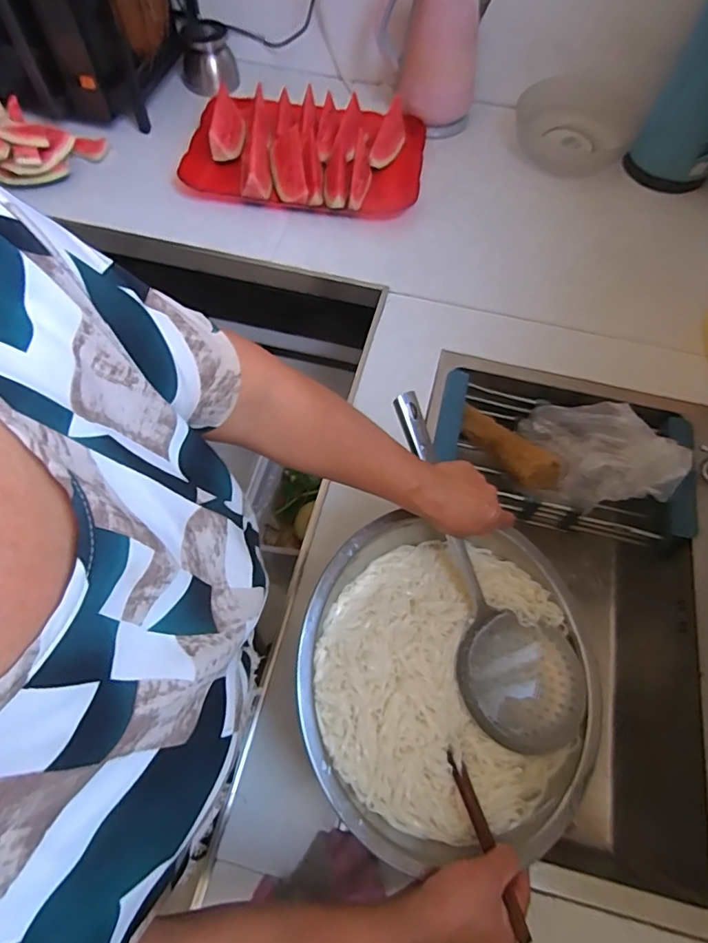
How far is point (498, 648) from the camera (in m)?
0.529
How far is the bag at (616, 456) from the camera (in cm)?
72.8
